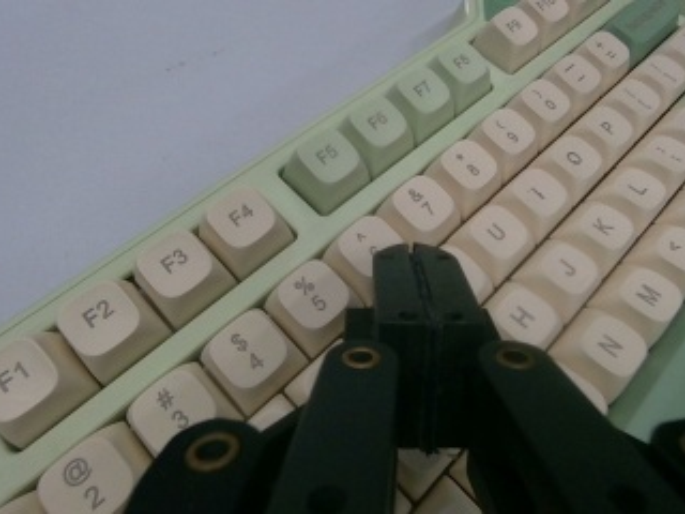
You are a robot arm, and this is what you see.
how far is it point column 191, row 142 to point column 144, row 429
Report lengths in inches.
=> 4.6 inches
how far is it point column 296, row 208 to point column 427, row 24
Report lengths in inches.
=> 5.6 inches
how far is it point column 465, row 76 to point column 523, row 288
Report lengths in inches.
=> 2.8 inches
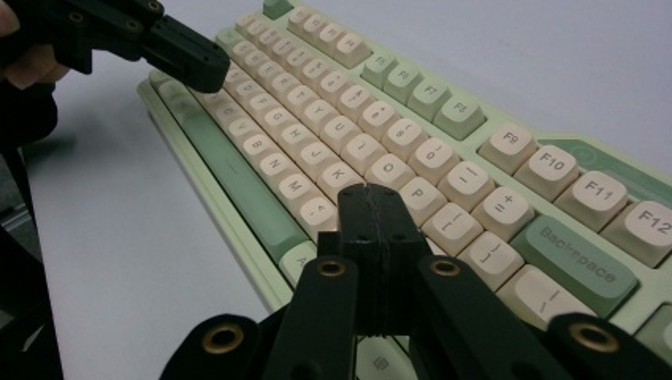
how far is it point column 235, row 160 to point column 308, row 276
Report lengths in inches.
=> 5.0 inches
how far is it point column 585, row 24 to point column 70, row 89
Report lengths in inches.
=> 16.6 inches
how far is it point column 211, row 162 to point column 294, row 241
Report lengths in inches.
=> 2.8 inches
